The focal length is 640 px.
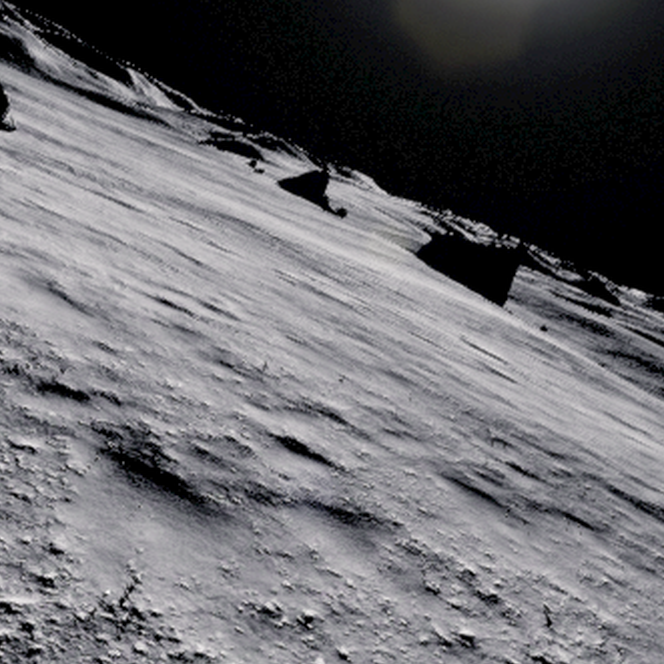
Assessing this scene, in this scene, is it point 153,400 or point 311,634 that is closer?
point 311,634

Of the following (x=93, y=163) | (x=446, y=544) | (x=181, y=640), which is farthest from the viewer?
(x=93, y=163)

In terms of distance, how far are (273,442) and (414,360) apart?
7.26m

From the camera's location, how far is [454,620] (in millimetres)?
4793

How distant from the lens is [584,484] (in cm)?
993

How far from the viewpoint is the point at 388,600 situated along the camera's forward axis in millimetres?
4692

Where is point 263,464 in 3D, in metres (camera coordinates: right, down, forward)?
(-0.62, 1.25, 5.97)

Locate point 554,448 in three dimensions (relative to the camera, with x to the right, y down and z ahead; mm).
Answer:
(4010, 2105, 11306)

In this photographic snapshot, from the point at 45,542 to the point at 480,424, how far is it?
803cm

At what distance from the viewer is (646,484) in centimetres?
1188

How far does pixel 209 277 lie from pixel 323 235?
34.6 metres

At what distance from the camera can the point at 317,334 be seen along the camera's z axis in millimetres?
12051

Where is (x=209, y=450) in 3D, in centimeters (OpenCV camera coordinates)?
(-109, 108, 581)

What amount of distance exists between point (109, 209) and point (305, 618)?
46.8 ft

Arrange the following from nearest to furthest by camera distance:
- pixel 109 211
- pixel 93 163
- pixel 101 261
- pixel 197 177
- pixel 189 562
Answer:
pixel 189 562, pixel 101 261, pixel 109 211, pixel 93 163, pixel 197 177

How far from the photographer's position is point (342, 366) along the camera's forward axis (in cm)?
1044

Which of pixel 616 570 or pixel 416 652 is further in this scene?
pixel 616 570

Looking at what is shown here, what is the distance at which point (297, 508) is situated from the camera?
5.45 m

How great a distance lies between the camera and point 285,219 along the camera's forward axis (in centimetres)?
4869

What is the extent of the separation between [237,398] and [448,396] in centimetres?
538

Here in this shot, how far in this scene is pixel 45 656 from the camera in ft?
10.2

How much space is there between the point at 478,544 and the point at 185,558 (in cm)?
324

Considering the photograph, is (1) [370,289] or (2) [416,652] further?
(1) [370,289]
